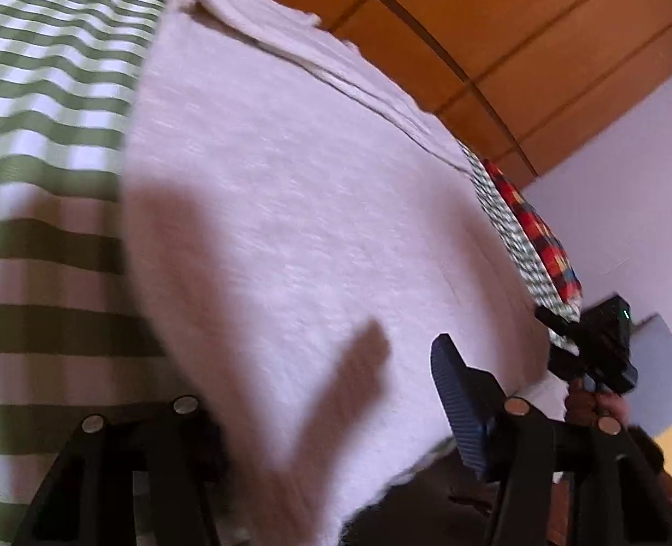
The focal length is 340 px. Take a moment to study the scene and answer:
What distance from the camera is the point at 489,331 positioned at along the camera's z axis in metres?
0.251

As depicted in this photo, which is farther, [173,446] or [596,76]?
[596,76]

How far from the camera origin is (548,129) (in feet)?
3.053

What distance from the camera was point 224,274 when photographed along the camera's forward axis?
116 millimetres

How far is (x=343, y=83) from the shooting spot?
30.7 centimetres

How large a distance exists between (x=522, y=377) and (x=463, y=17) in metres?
0.705

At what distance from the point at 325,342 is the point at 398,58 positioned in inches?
27.47

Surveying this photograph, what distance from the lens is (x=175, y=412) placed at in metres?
0.078

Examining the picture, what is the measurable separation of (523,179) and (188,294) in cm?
142.1

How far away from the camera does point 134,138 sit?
0.404 feet

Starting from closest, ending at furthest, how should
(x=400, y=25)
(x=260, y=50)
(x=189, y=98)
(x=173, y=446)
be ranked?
(x=173, y=446) → (x=189, y=98) → (x=260, y=50) → (x=400, y=25)

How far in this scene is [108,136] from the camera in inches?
4.49

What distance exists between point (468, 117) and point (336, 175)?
0.816 metres

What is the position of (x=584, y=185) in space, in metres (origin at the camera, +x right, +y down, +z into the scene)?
(1.016, -0.350, 1.064)

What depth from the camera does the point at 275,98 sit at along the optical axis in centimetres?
22.3

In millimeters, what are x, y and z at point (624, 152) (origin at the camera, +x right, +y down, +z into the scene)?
(1155, -474, 907)

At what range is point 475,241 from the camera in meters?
0.340

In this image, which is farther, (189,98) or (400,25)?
(400,25)

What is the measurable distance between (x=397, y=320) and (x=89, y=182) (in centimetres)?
15.8

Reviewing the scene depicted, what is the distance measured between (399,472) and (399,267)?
11.8 cm

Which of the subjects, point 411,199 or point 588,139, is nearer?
point 411,199

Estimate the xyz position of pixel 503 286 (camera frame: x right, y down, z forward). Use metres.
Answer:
(0.182, 0.017, 0.335)

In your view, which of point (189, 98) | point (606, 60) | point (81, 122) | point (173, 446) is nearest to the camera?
point (173, 446)
